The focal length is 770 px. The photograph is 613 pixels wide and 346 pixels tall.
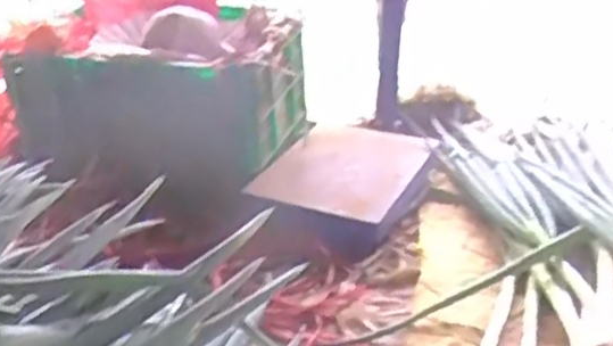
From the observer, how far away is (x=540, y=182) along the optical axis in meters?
1.361

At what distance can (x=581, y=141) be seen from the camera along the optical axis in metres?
1.388

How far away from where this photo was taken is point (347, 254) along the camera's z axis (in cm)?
134.1

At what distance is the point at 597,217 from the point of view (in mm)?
1209

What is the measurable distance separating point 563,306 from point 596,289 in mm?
54

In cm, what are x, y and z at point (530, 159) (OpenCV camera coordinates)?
(42.2, -2.5, 144.4)

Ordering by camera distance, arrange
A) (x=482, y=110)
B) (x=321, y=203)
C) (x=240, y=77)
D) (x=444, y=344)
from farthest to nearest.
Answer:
(x=482, y=110) → (x=321, y=203) → (x=240, y=77) → (x=444, y=344)

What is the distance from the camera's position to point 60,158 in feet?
5.095

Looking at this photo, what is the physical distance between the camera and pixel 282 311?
126.5 centimetres

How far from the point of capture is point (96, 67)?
1.453m

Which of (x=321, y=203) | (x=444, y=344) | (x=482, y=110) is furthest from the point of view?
(x=482, y=110)

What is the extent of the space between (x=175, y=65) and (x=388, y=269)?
1.712ft

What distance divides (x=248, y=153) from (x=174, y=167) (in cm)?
14.5

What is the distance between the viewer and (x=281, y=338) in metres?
1.196

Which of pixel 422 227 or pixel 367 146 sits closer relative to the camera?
pixel 422 227

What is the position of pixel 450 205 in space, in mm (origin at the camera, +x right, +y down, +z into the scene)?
(285, 64, 1514)

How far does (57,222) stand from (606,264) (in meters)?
1.035

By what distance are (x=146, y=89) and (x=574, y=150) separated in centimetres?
79.2

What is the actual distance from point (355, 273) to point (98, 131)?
0.581 meters

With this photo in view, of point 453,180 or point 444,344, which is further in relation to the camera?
point 453,180

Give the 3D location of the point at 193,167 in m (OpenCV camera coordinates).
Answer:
(-0.212, -0.010, 1.454)

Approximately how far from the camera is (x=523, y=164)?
144.2cm

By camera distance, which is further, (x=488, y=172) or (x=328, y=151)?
(x=328, y=151)
